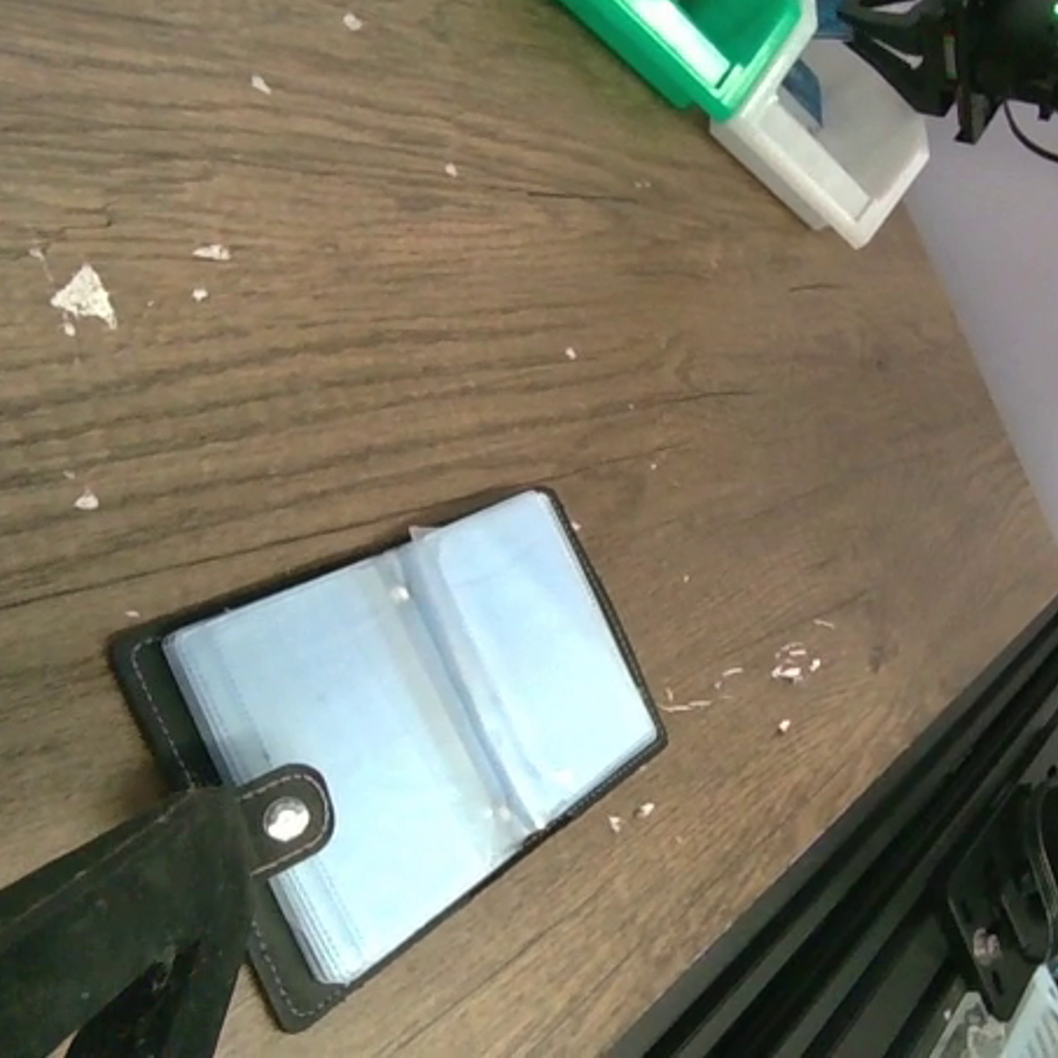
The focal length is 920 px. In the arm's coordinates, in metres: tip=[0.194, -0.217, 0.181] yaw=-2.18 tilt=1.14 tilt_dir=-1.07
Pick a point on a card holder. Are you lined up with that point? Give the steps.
Card holder: pixel (536, 748)
Going straight down, the gripper lands at: (137, 938)
Offset right in the image ≈ 0.097 m
Offset up in the image ≈ 0.058 m
Image right, in the arm's axes = (cos(yaw), sin(yaw)) = (cos(-2.18), sin(-2.18)) = (-0.572, -0.820)
Image up, in the arm's axes = (-sin(yaw), cos(yaw)) = (0.820, -0.572)
Move = offset right × image right + offset up × image up = 0.097 × (-0.572, -0.820) + 0.058 × (0.820, -0.572) = (-0.008, -0.113) m
Target = tip + move = (0.194, -0.217) + (-0.008, -0.113) = (0.186, -0.330) m
Length of the move = √((-0.008)² + (-0.113)²) = 0.113 m
Lined up (within 0.02 m)? 0.113 ≥ 0.02, so no
